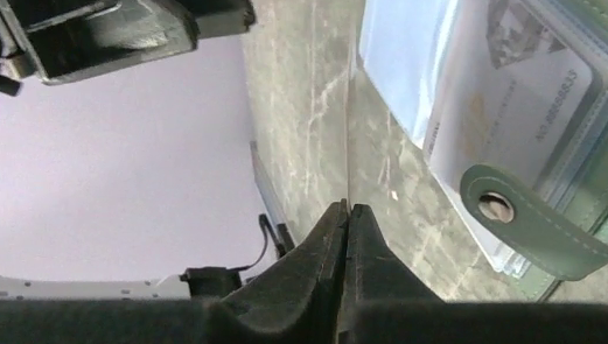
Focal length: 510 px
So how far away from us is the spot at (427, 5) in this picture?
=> Roughly 177 mm
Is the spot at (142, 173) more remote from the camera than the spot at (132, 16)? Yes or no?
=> Yes
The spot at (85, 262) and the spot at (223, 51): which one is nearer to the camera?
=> The spot at (223, 51)
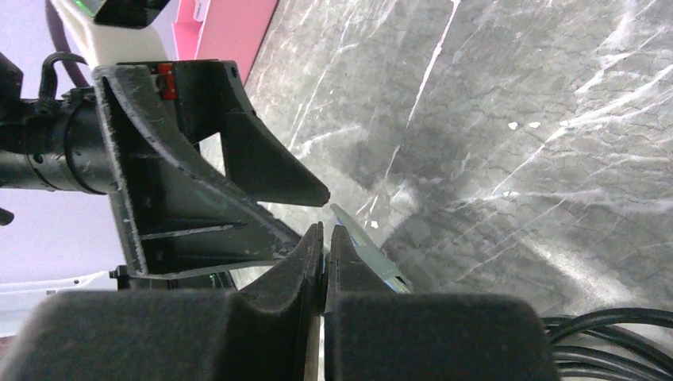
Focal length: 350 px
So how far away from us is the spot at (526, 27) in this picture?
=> Roughly 172 mm
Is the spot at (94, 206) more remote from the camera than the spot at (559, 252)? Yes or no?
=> Yes
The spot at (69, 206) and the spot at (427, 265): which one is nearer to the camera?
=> The spot at (427, 265)
